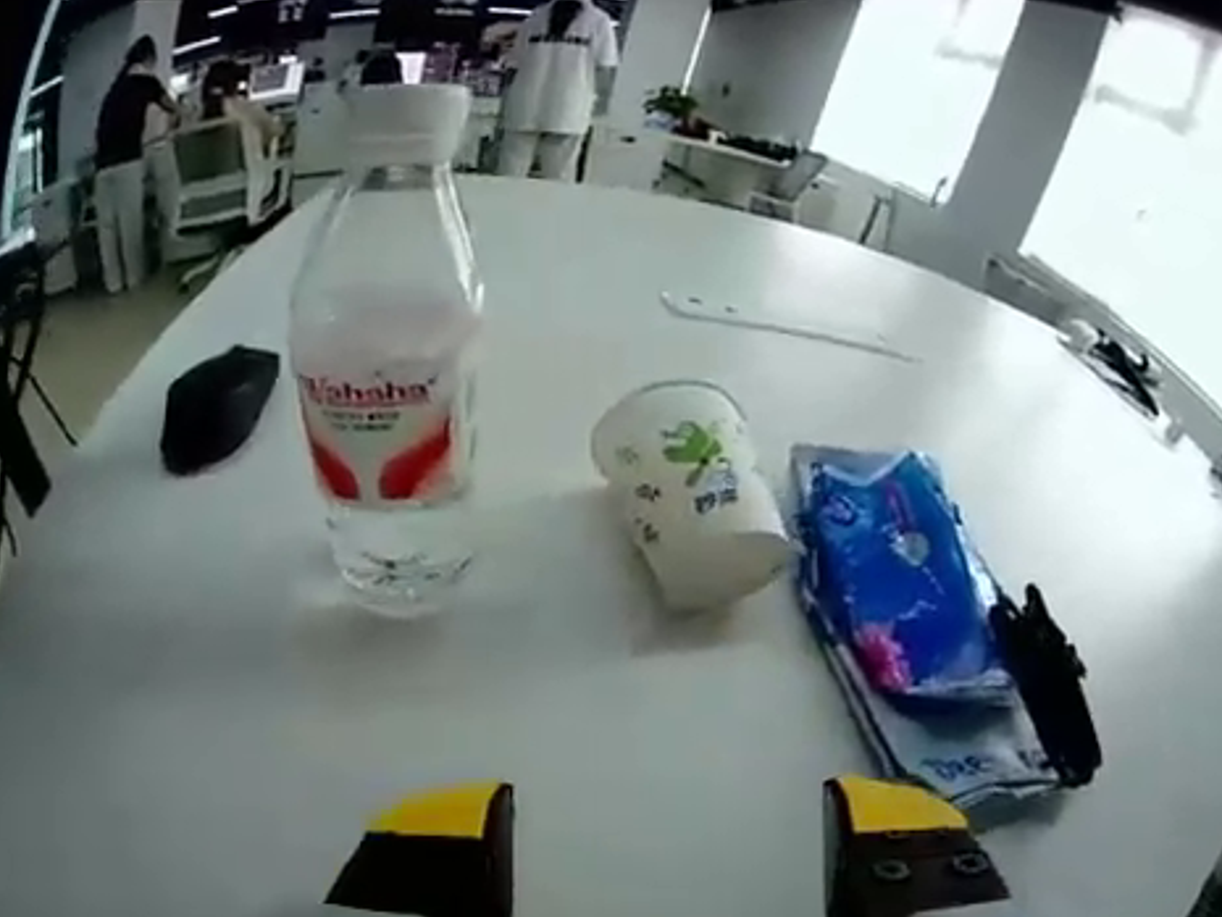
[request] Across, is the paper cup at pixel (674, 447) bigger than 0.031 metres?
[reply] Yes
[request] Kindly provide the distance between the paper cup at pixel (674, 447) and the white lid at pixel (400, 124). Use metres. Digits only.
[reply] 0.152
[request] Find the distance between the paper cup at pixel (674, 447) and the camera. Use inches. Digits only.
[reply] 8.4
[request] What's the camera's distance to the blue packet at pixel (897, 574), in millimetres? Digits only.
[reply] 246
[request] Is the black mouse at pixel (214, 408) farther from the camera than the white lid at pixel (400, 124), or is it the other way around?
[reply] black mouse
